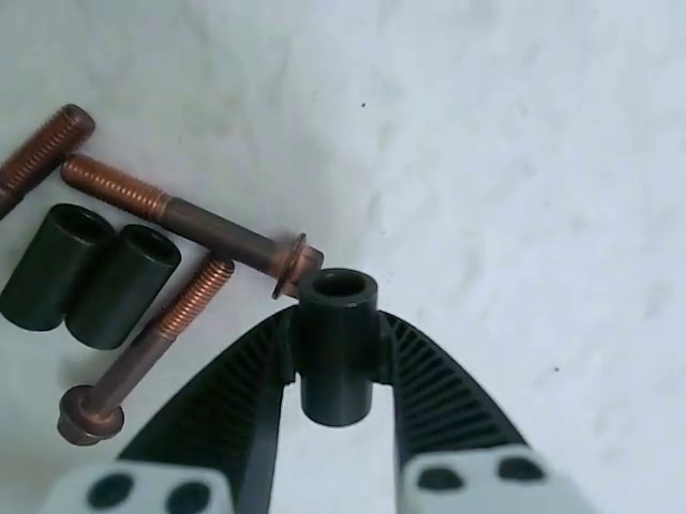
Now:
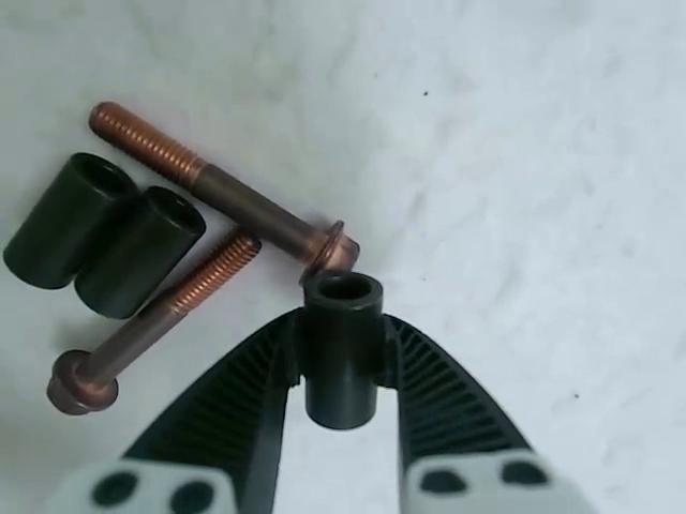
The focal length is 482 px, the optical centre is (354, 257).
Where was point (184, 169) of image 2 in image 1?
[152, 206]
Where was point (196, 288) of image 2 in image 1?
[180, 313]
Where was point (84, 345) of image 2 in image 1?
[86, 379]
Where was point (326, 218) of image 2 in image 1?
[288, 233]
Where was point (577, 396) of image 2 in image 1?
[557, 369]
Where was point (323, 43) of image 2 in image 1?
[261, 74]
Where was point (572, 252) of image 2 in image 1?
[527, 232]
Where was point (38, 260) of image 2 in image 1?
[30, 307]
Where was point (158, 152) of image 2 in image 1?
[126, 193]
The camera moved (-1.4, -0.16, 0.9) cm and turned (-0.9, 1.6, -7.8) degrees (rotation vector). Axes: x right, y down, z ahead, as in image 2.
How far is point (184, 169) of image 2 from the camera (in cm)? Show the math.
Same point in image 1: (152, 206)
Lens distortion: small
Without the rotation = (152, 206) rotated by (0.9, -1.6, 7.8) degrees = (145, 169)
Disparity in x = 145 − 184 = -39 px
Pixels from centre = 145 − 354 = -209 px
Depth = (focal length × move right − pixels from centre × move ahead) ÷ disparity = (482 × (-1.4) − (-209) × 0.9) ÷ (-39) = (-674.8 − (-188.1)) ÷ (-39) = -486.7 ÷ (-39) = 12.5 cm
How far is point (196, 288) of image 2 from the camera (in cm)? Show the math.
Same point in image 1: (180, 313)
Lens distortion: small
Without the rotation = (180, 313) rotated by (0.9, -1.6, 7.8) degrees = (159, 281)
Disparity in x = 159 − 196 = -37 px
Pixels from centre = 159 − 354 = -195 px
Depth = (focal length × move right − pixels from centre × move ahead) ÷ disparity = (482 × (-1.4) − (-195) × 0.9) ÷ (-37) = (-674.8 − (-175.5)) ÷ (-37) = -499.3 ÷ (-37) = 13.5 cm
